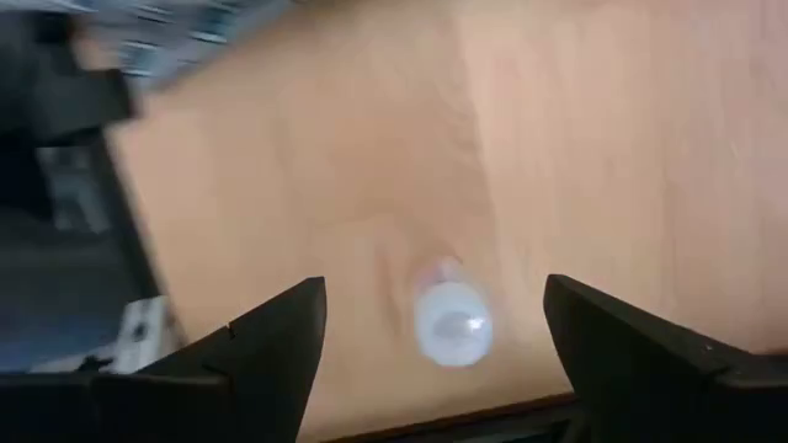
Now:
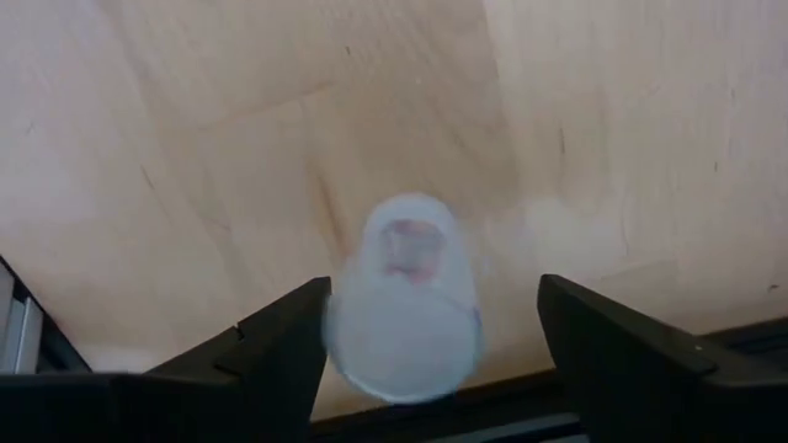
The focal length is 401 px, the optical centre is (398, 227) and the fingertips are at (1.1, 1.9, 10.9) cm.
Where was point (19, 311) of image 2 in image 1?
[155, 333]
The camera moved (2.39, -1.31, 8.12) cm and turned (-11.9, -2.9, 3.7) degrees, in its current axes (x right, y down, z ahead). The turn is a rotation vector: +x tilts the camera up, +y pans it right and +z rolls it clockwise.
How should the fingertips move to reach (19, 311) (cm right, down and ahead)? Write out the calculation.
Match in image 1: (155, 333)
Lens distortion: small
Without the rotation = (155, 333) rotated by (11.9, 2.9, -3.7) degrees = (194, 259)
Shift in x = 194 − 19 = 175 px
Pixels from centre = 194 − 398 = -204 px
Depth = (focal length × move right − pixels from centre × move ahead) ÷ shift = (401 × 2.39 − (-204) × 8.12) ÷ 175 = (958.39 − (-1656.48)) ÷ 175 = 2614.87 ÷ 175 = 14.9 cm
Right of the camera = (x − centre x) × depth ÷ focal length = (19 − 398) × 14.9 ÷ 401 = -14.1 cm
Down from the camera = (y − centre y) × depth ÷ focal length = (311 − 227) × 14.9 ÷ 401 = 3.1 cm
From the fingertips = (right, down, depth) − fingertips = (-14.1, 3.1, 14.9) − (1.1, 1.9, 10.9) = (-15.2, 1.2, 4.0) cm
If I closed now, would that point be between the fingertips? no
